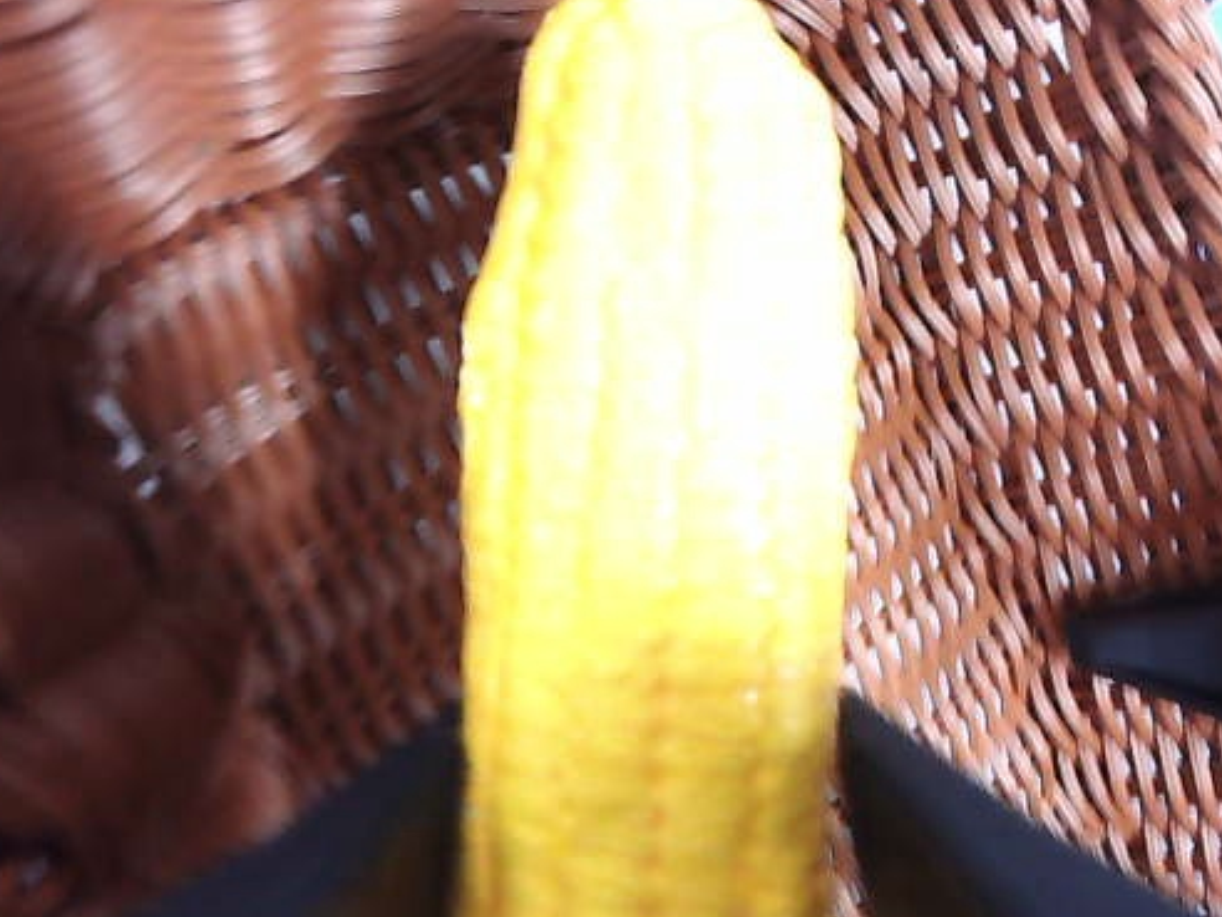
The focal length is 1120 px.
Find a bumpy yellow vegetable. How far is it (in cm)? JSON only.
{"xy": [651, 528], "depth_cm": 12.0}
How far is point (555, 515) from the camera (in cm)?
12.2
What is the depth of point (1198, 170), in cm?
19.2
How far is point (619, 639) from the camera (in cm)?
12.1
